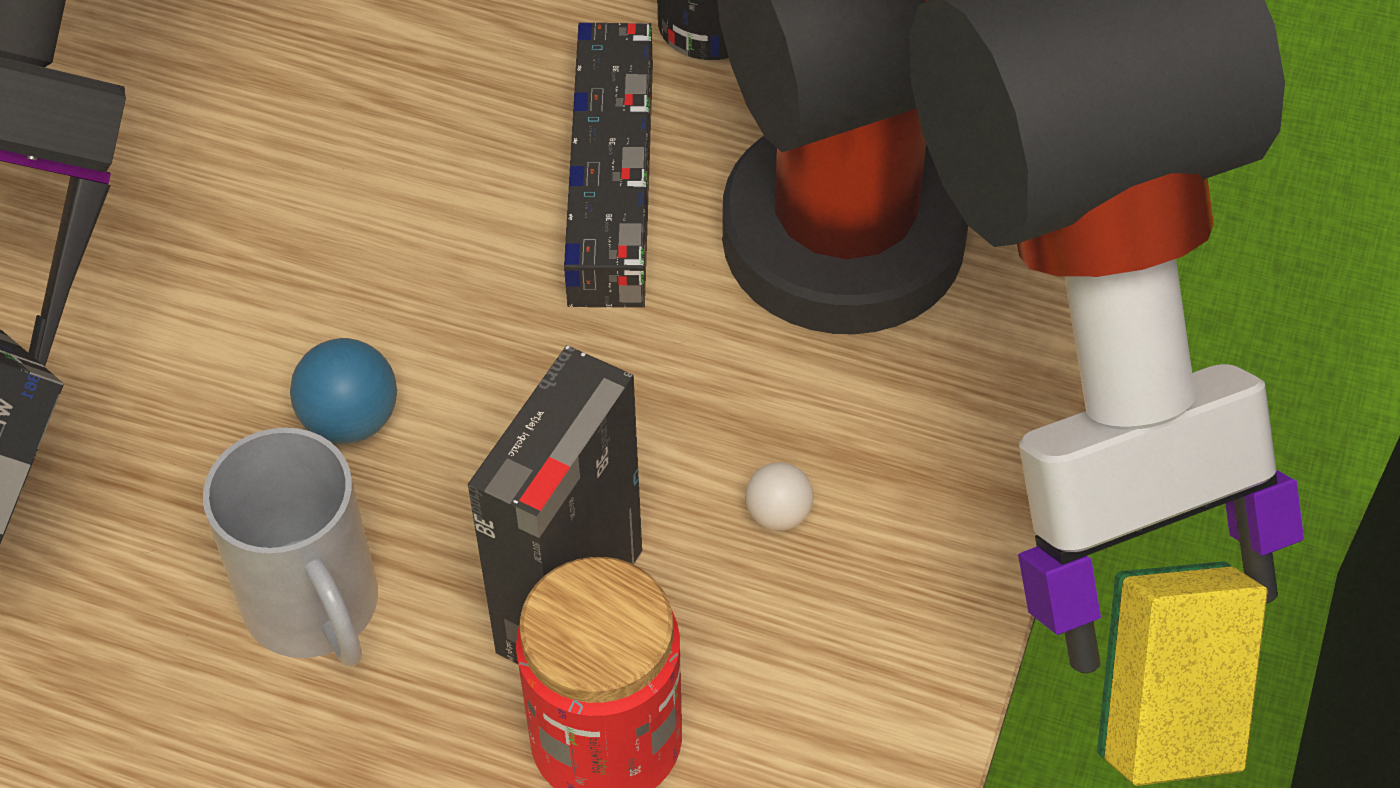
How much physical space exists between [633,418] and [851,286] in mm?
211

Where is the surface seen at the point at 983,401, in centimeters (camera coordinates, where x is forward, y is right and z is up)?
(124.4, 15.6, -0.4)

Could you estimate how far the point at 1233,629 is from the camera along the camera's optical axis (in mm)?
1020

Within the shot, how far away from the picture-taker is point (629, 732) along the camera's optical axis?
1.043m

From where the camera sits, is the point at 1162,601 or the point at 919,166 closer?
the point at 1162,601

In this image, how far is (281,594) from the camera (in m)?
1.102

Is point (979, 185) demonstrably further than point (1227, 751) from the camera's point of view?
No

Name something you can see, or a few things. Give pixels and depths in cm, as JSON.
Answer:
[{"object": "jar", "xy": [601, 676], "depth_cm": 101.2}, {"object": "ball", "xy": [343, 390], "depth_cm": 118.7}]

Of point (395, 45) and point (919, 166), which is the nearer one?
point (919, 166)

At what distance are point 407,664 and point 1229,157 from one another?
0.490 meters

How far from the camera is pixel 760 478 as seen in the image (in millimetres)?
1178

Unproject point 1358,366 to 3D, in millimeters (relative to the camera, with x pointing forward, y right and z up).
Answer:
(2159, 627, 26)

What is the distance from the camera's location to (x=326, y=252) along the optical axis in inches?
51.38

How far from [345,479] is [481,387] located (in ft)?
0.563

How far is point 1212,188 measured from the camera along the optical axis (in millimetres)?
2284

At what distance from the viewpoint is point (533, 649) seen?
1020 mm

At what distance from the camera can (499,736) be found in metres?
1.131

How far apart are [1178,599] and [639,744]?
0.257 m
